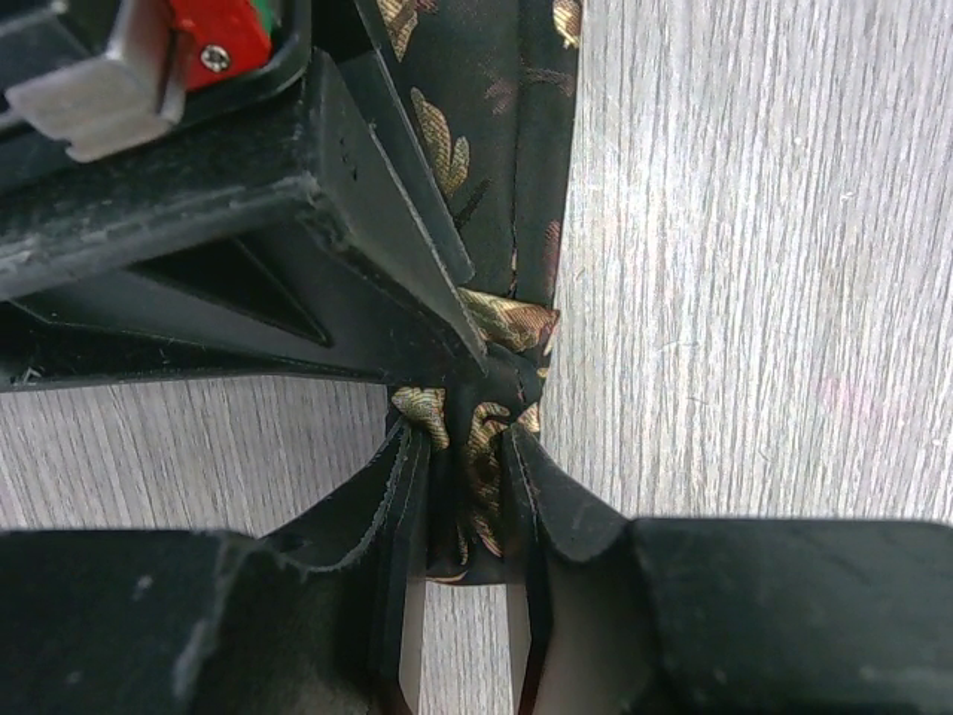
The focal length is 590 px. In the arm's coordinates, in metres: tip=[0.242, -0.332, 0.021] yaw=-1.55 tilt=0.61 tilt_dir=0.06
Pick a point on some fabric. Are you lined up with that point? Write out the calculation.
Fabric: at (487, 66)
Going straight down, the gripper lands at: (464, 432)
Gap right in the image ≈ 0.005 m
Gap up in the image ≈ 0.085 m
Image right, in the arm's axes = (cos(yaw), sin(yaw)) = (cos(-1.55), sin(-1.55)) = (0.021, -1.000)
Image up, in the arm's axes = (-sin(yaw), cos(yaw)) = (1.000, 0.021)
Move = gap right × image right + gap up × image up = 0.005 × (0.021, -1.000) + 0.085 × (1.000, 0.021) = (0.085, -0.003) m
New position = tip + move = (0.242, -0.332) + (0.085, -0.003) = (0.327, -0.335) m
Length of the move = √(0.085² + (-0.003)²) = 0.085 m
Lined up (within 0.02 m)? 0.085 ≥ 0.02, so no
